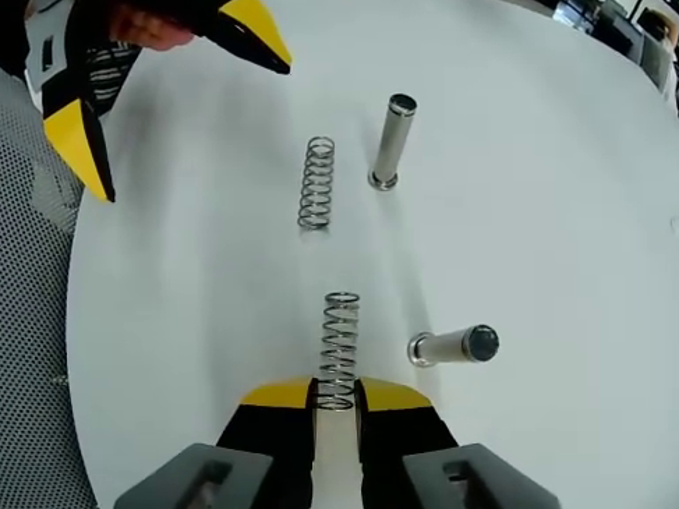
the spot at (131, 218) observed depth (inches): 6
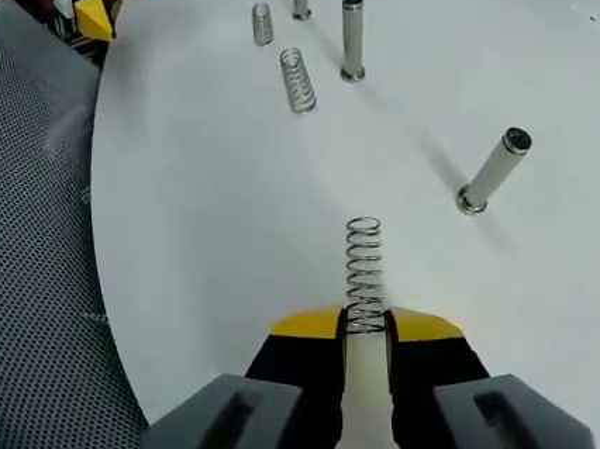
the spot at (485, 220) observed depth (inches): 5
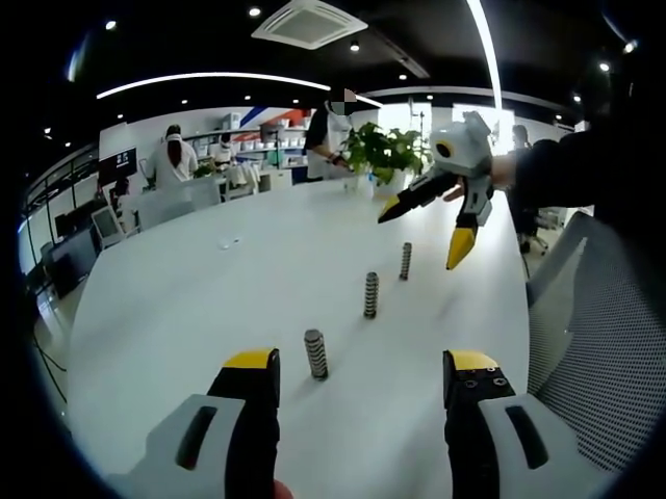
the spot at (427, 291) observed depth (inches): 12
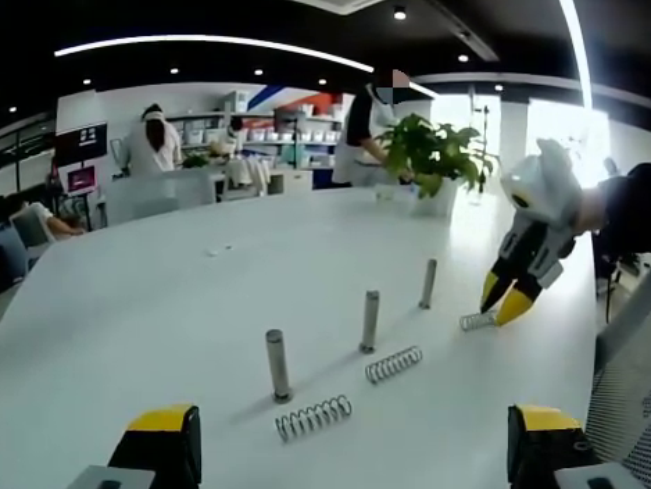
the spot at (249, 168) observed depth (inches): 98
